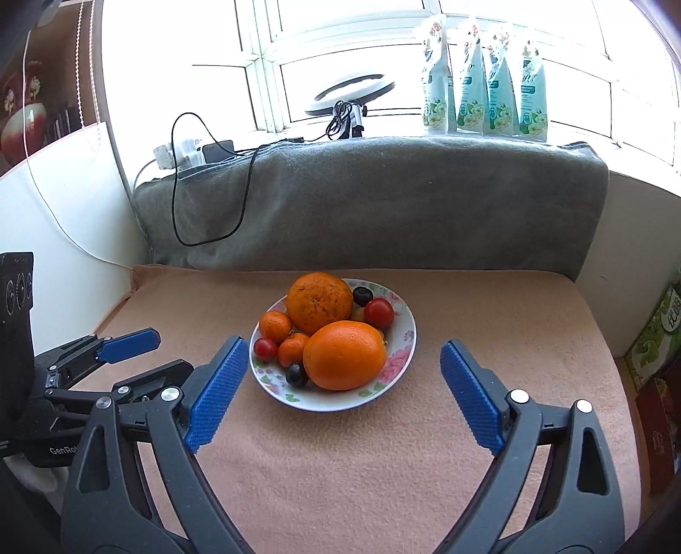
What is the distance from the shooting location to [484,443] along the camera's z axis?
0.202 feet

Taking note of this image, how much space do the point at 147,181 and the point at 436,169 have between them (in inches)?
22.14

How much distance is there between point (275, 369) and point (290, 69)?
115.9 centimetres

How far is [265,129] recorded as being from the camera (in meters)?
0.98

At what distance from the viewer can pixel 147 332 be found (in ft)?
0.55

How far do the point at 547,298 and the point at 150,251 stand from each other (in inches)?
29.03

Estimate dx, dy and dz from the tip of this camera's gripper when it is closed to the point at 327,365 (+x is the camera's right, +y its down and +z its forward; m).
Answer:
(-0.014, 0.045, 0.083)

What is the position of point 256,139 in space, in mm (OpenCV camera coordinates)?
(-349, -525, 931)

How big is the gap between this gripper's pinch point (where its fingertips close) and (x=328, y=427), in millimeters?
137

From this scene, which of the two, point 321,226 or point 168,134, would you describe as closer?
point 321,226

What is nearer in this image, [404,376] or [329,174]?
[404,376]

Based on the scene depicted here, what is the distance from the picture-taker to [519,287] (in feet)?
0.97

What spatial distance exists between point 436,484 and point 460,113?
20.58 inches

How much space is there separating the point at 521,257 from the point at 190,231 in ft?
1.74

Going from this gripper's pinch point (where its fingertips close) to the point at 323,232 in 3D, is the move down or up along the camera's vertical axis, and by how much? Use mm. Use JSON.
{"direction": "up", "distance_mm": 83}

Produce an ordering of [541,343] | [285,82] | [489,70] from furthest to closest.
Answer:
[285,82] > [489,70] > [541,343]

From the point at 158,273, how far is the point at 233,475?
452 mm

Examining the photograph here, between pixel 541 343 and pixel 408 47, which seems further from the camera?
pixel 408 47

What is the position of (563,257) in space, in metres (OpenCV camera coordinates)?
(0.321, -0.017, 0.281)

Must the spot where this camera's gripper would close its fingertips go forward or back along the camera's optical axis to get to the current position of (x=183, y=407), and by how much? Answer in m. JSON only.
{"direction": "back", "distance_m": 0.066}

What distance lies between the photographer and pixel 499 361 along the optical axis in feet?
0.75

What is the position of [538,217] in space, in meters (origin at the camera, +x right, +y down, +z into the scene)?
(0.250, -0.065, 0.263)

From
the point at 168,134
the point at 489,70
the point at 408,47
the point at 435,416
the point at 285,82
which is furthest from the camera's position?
the point at 285,82

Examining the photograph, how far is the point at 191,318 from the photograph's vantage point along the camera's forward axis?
363mm

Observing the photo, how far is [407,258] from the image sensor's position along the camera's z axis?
13.76 inches

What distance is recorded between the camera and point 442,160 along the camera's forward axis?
262 millimetres

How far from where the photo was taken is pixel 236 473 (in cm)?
17.0
